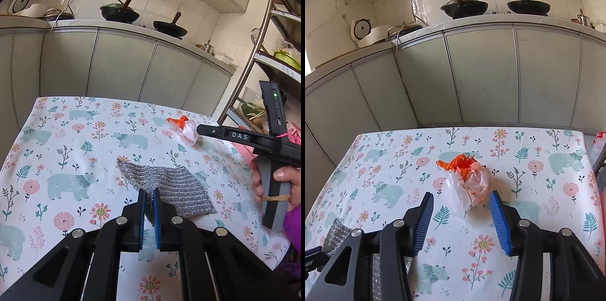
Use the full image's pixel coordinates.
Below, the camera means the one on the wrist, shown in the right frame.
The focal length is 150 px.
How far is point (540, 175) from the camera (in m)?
0.179
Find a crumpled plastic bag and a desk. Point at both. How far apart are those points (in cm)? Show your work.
Crumpled plastic bag: pixel (469, 184), depth ~ 15.3 cm
Desk: pixel (545, 215), depth ~ 14.1 cm
Offset across the image ~ 9.6 cm
Depth offset = 15.3 - 14.1 = 1.2 cm
Straight-line distance = sqrt(offset across the image**2 + depth offset**2) = sqrt(9.6**2 + 1.2**2) = 9.7 cm
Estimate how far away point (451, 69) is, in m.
0.804
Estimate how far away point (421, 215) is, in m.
0.087
